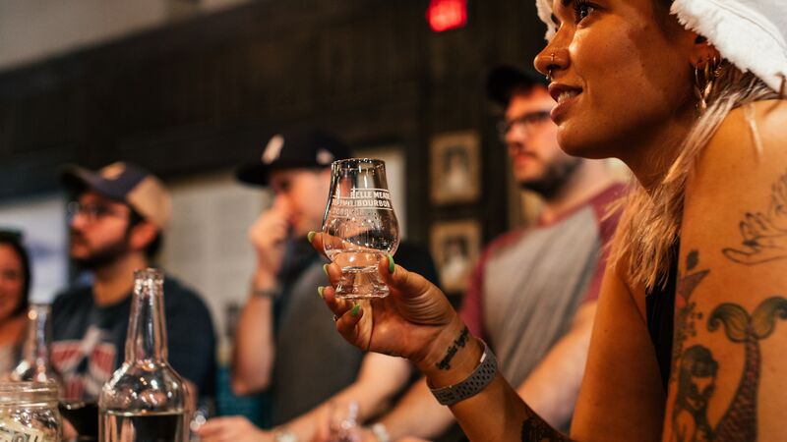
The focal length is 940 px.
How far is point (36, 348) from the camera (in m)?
1.936
